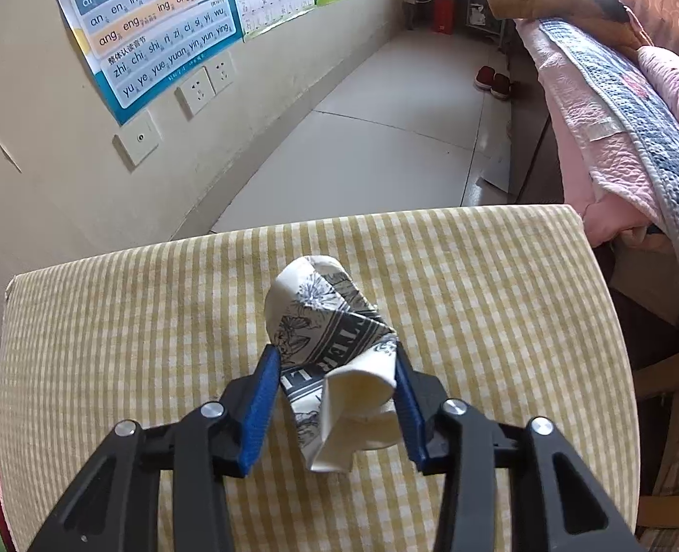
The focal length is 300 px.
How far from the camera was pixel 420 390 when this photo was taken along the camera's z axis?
0.09 m

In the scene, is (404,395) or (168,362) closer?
(404,395)

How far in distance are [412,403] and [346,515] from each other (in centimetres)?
8.5

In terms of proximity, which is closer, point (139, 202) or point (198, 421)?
point (198, 421)

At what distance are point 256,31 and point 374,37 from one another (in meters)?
0.93

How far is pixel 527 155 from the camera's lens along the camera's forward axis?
0.62 metres

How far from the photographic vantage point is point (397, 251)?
0.18 meters

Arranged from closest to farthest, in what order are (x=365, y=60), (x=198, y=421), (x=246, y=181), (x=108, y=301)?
(x=198, y=421) → (x=108, y=301) → (x=246, y=181) → (x=365, y=60)

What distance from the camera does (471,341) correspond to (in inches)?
5.89

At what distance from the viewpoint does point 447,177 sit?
2.696 feet

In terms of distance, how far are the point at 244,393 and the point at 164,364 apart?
0.10 meters

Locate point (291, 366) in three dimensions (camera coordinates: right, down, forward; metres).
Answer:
(-0.019, 0.037, 0.119)

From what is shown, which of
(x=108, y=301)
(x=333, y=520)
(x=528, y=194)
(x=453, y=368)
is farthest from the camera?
(x=528, y=194)

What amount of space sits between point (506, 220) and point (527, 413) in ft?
0.41

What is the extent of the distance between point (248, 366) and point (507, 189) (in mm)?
902

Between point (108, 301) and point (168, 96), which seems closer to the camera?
point (108, 301)

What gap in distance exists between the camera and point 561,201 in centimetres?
34.3

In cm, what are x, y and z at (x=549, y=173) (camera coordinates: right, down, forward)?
(37.5, -18.2, 42.3)

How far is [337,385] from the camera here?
9.6 centimetres

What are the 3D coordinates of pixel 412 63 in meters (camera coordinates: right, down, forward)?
(0.366, -1.056, 1.208)

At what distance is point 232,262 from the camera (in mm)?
180

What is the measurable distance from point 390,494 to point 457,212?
0.17 metres

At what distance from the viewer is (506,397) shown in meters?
0.13
